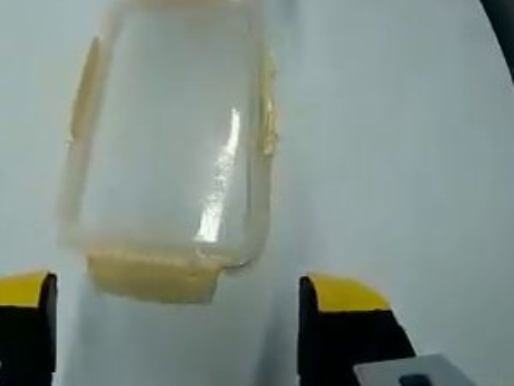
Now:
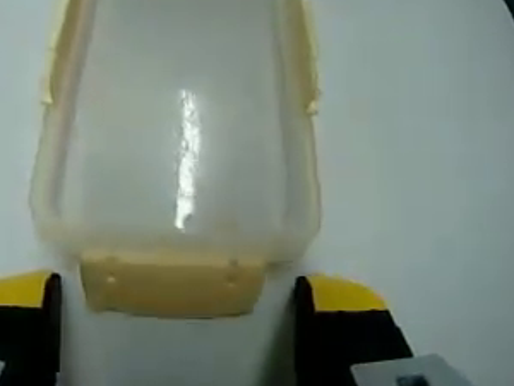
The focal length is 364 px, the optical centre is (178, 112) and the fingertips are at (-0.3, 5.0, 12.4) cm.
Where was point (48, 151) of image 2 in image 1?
[71, 177]
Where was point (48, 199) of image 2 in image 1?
[69, 212]
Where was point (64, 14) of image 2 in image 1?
[82, 75]
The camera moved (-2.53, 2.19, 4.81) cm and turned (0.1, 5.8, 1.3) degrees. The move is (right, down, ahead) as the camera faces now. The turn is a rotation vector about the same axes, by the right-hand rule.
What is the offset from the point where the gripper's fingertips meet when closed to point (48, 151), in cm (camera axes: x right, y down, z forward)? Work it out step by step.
In image 1: (71, 177)
Lens distortion: small
Without the rotation = (71, 177) rotated by (-0.1, -5.8, -1.3) degrees = (31, 183)
Parallax in y = 183 - 151 = 32 px
Pixels from centre = 183 - 112 = 71 px
Depth = (focal length * move down - pixels from centre * move ahead) / parallax = (364 * 2.19 - 71 * 4.81) / 32 = (797.16 - 341.51) / 32 = 455.65 / 32 = 14.2 cm
Right of the camera ~ -5.3 cm
Down from the camera ~ 1.6 cm
Offset = (right, down, depth) - fingertips = (-5.3, 1.6, 14.2) - (-0.3, 5.0, 12.4) = (-5.0, -3.4, 1.8) cm
Between the fingers? no
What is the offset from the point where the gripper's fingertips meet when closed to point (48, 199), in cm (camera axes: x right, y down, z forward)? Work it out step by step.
In image 1: (69, 212)
Lens distortion: too large to triangulate
Depth ~ 13.6 cm
Right of the camera ~ -5.2 cm
Down from the camera ~ 3.5 cm
Offset = (right, down, depth) - fingertips = (-5.2, 3.5, 13.6) - (-0.3, 5.0, 12.4) = (-4.9, -1.5, 1.2) cm
Between the fingers? maybe
